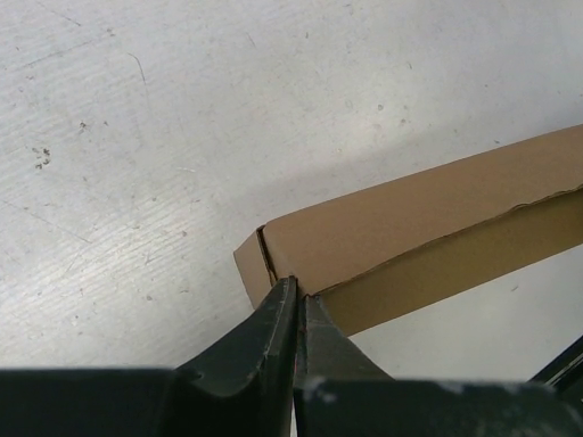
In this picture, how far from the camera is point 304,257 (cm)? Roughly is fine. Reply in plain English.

Close to 15 cm.

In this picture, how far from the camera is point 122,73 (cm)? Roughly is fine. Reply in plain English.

Close to 26 cm.

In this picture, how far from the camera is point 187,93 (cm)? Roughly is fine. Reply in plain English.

Close to 26 cm.

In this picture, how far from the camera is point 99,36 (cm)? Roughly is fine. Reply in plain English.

Close to 26 cm.

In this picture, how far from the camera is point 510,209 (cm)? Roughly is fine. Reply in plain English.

Close to 17 cm.

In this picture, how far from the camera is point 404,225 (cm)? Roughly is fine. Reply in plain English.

Close to 16 cm.

